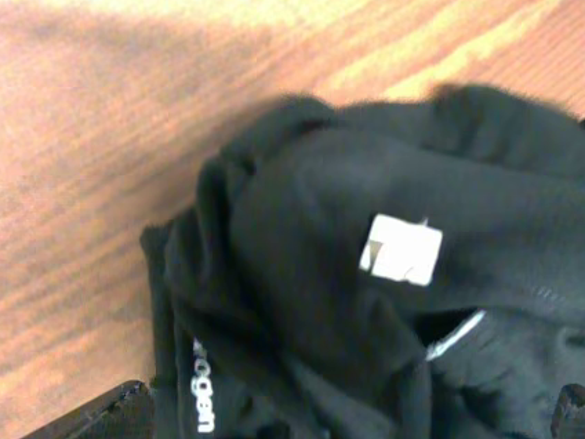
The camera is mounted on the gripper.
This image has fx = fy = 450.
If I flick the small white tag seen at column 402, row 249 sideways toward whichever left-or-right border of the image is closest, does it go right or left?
right
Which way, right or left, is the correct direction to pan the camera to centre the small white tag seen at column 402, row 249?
right
